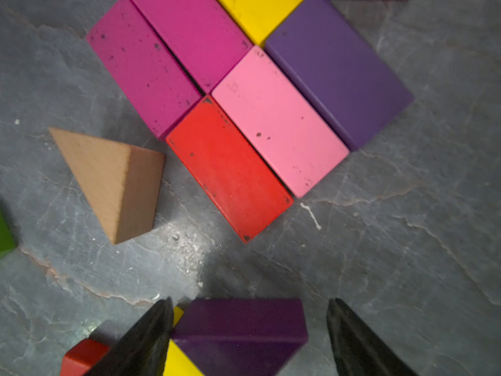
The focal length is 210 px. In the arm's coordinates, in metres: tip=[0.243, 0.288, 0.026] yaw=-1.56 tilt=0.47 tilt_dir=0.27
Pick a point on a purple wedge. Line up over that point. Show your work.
Purple wedge: at (241, 328)
Spot straight below the gripper: (251, 309)
Offset right in the image ≈ -0.004 m
Offset up in the image ≈ -0.004 m
Image right, in the arm's axes = (cos(yaw), sin(yaw)) = (cos(-1.56), sin(-1.56)) = (0.011, -1.000)
Image up, in the arm's axes = (-sin(yaw), cos(yaw)) = (1.000, 0.011)
Move = offset right × image right + offset up × image up = -0.004 × (0.011, -1.000) + (-0.004) × (1.000, 0.011) = (-0.004, 0.004) m
New position = tip + move = (0.243, 0.288) + (-0.004, 0.004) = (0.239, 0.292) m
Distance to move = √((-0.004)² + 0.004²) = 0.006 m
Lined up before the move (within 0.02 m)? 0.006 < 0.02, so yes
